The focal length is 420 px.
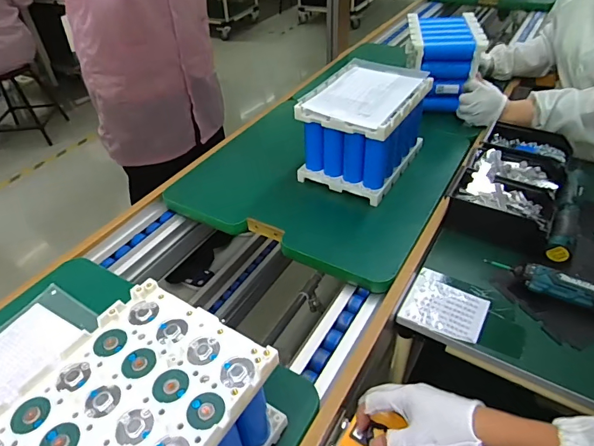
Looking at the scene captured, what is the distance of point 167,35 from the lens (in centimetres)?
116.6

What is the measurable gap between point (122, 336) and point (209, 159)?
0.62 metres

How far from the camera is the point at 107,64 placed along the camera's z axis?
114.4 cm

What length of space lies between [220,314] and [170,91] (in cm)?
67.3

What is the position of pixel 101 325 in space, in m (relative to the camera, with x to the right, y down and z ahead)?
(-0.198, 0.104, 0.419)

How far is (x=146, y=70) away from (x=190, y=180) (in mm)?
466

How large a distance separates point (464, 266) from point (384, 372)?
23.9 centimetres

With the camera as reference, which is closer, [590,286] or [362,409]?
[362,409]

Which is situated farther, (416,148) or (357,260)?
(416,148)

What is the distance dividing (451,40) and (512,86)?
0.27 meters

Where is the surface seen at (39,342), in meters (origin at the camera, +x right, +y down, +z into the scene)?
(-0.368, 0.171, 0.588)

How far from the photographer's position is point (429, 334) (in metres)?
0.64

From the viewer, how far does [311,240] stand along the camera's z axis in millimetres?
818

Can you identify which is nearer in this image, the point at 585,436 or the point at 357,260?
the point at 585,436

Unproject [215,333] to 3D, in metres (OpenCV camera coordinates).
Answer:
(-0.081, 0.110, 0.412)

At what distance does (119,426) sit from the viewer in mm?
346

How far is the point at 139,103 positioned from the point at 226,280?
1.870ft

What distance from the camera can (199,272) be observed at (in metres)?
1.81

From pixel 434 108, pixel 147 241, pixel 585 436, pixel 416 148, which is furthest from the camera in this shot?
pixel 434 108

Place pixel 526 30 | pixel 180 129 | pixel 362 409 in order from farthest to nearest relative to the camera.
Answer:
1. pixel 526 30
2. pixel 180 129
3. pixel 362 409

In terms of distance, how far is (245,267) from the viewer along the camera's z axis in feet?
4.05

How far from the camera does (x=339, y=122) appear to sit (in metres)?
0.73

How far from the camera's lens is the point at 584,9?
97.8cm
